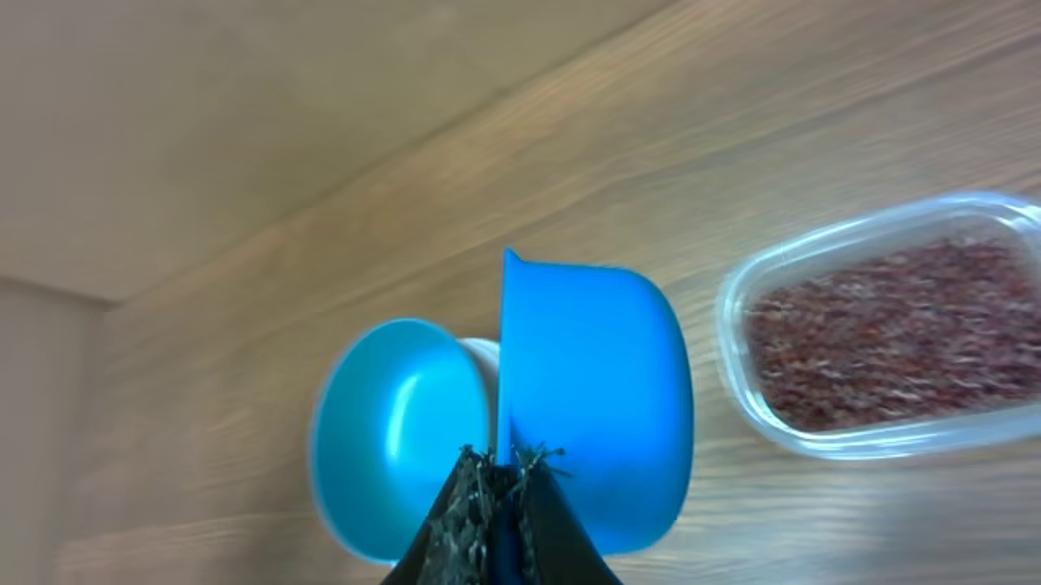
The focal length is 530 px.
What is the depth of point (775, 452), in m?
0.334
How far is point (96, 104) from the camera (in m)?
0.505
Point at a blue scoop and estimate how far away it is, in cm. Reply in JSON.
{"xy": [594, 372], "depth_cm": 11.4}
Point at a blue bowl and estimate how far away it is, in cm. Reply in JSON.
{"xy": [402, 405], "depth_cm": 44.9}
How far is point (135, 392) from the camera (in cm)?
79.1
